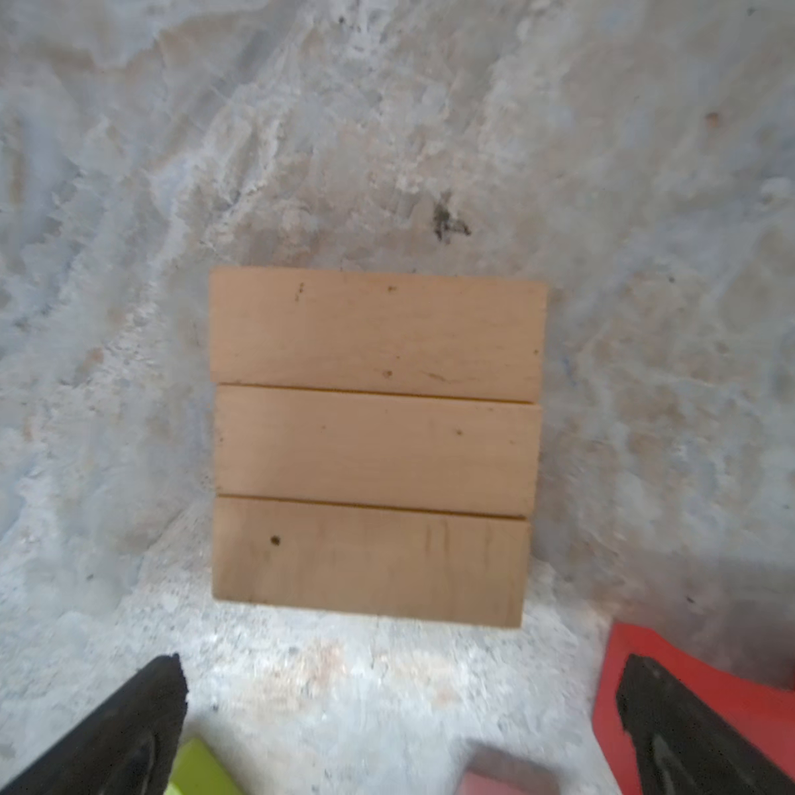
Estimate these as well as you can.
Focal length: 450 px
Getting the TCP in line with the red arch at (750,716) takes 2.9 inches right and 0.1 inches down.
